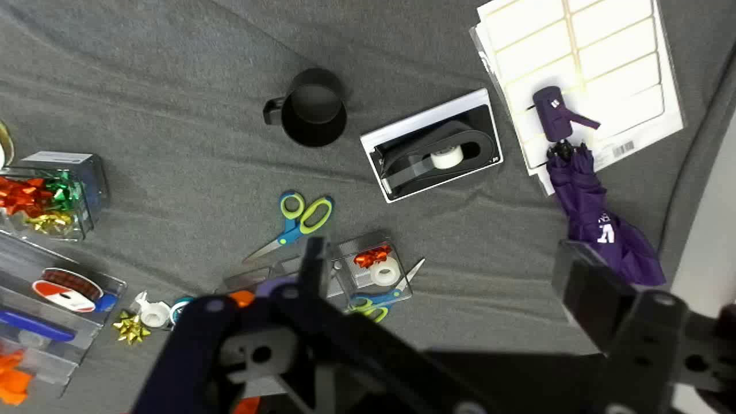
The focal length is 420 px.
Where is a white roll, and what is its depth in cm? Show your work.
Pixel: (384, 271)
Edge pixels: (371, 280), (398, 266)
Size in pixels = sqrt((398 - 371)^2 + (280 - 266)^2) = 30 px
Real size: about 5.7 cm
Depth = focal length * real size / size in pixels = 420 * 5.7 / 30 = 79.8 cm
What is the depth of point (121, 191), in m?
0.675
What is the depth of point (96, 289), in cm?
74.8
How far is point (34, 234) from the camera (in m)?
0.709
